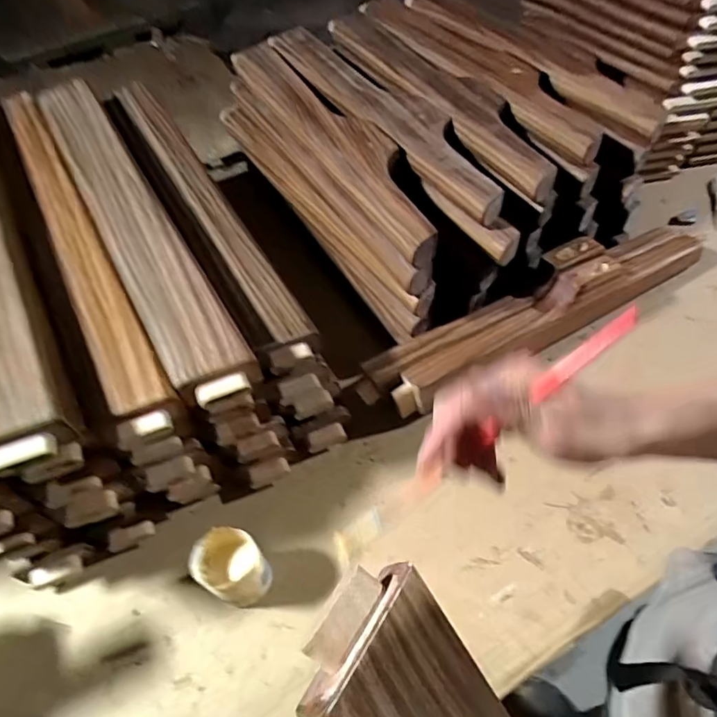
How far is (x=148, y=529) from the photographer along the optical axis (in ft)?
2.08

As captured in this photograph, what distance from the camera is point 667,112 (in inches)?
35.01

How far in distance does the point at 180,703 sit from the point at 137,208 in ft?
1.85

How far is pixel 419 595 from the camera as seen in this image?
25.5 cm

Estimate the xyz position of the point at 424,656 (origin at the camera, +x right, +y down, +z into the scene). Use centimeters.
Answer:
(3.1, 14.2, 24.3)

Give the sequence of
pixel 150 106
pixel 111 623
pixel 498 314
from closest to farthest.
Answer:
pixel 111 623 → pixel 498 314 → pixel 150 106

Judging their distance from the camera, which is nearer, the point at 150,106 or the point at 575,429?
the point at 575,429

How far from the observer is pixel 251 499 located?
660 mm

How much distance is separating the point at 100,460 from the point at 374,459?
30.5cm

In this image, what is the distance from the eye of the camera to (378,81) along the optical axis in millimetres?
949

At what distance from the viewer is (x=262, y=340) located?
24.01 inches

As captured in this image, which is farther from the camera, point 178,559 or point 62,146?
point 62,146

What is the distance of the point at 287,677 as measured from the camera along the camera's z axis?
1.717 ft

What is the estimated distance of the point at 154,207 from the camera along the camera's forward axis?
71.4cm

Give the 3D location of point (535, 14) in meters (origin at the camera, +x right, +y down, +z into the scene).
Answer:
(0.352, -0.669, 1.122)

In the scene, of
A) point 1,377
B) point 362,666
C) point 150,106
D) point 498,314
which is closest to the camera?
point 362,666

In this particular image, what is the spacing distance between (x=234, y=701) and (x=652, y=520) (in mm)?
500

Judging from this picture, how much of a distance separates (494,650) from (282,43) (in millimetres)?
1044

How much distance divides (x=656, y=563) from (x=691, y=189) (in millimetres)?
758

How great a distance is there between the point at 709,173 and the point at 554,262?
541 millimetres

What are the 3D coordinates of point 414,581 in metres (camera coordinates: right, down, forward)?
(0.028, 0.111, 0.257)

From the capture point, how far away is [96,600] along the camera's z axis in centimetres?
60.2

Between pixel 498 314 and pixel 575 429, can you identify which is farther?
pixel 498 314
